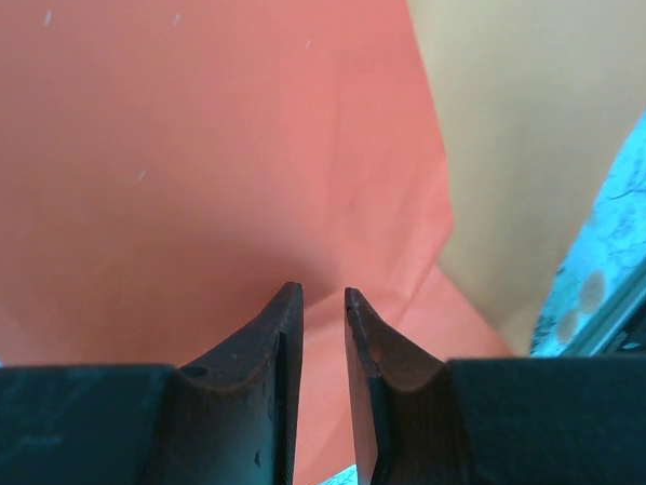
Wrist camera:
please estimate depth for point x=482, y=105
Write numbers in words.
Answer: Ten inches.
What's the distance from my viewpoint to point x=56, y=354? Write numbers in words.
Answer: Six inches.
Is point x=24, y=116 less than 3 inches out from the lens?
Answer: No.
